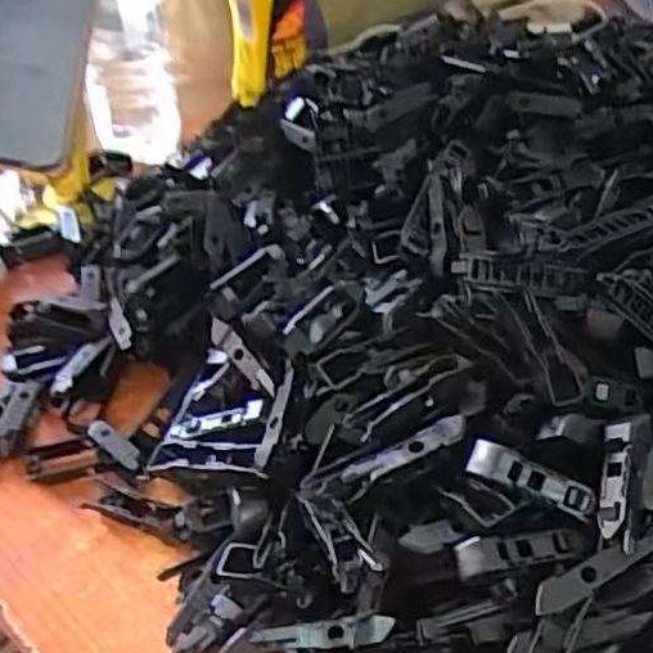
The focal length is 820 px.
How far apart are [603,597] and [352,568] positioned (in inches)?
4.54

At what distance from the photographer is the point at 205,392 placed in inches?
18.31

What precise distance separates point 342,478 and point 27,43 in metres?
0.395

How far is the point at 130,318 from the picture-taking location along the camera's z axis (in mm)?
517

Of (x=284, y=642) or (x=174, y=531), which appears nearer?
(x=284, y=642)

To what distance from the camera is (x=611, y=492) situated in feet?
1.189

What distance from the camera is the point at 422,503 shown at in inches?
14.76

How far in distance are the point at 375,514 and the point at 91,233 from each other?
351 mm

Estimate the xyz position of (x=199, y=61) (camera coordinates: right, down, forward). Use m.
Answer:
(-0.123, -0.259, 0.837)

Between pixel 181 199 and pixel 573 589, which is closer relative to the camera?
pixel 573 589

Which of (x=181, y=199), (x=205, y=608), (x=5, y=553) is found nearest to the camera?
(x=205, y=608)

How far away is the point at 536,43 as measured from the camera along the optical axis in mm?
553

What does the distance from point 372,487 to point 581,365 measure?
12.0 centimetres

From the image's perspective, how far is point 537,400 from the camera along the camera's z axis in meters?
0.383

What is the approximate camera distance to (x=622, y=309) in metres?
0.403

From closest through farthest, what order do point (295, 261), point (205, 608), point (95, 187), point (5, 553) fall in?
1. point (205, 608)
2. point (5, 553)
3. point (295, 261)
4. point (95, 187)

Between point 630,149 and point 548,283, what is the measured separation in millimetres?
144

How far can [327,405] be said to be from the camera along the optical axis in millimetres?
417

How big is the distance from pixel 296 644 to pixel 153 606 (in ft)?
0.301

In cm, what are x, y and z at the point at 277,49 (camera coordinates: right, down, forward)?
(-4.2, -24.2, 74.4)

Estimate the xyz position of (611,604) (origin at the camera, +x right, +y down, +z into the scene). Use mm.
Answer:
(128, 125, 350)

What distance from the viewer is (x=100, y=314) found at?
53.6 cm
